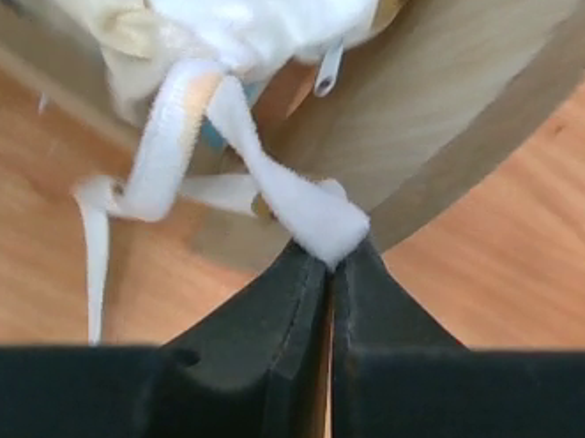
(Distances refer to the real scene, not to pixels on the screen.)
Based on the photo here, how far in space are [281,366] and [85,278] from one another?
0.29 meters

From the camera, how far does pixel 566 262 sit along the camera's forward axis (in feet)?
1.42

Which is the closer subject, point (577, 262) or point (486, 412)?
point (486, 412)

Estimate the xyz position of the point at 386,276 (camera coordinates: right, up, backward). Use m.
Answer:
(0.015, -0.009, -0.107)

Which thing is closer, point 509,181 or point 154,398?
point 154,398

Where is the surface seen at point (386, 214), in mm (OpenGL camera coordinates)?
(27, 1, -195)

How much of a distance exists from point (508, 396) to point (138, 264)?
1.079 feet

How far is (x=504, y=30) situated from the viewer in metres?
0.17

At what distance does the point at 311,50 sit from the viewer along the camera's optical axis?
8.33 inches

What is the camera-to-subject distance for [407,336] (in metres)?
0.08

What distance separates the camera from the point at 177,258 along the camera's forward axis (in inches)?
14.01

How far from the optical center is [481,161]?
0.17 meters

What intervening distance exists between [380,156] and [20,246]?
199mm

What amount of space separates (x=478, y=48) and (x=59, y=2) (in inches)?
4.51

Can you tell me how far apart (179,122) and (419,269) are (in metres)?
0.26

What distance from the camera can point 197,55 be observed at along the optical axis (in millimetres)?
184

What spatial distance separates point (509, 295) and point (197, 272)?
0.19m

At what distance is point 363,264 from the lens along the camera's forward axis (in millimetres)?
112

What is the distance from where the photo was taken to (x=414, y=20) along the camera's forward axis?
0.754 feet

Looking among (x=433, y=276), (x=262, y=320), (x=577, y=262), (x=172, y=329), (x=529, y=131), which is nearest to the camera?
(x=262, y=320)

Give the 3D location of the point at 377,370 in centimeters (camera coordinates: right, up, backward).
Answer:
(0.4, -0.7, -3.4)

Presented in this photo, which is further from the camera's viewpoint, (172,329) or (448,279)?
(448,279)

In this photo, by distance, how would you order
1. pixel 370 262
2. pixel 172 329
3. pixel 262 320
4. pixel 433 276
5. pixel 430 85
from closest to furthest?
1. pixel 262 320
2. pixel 370 262
3. pixel 430 85
4. pixel 172 329
5. pixel 433 276
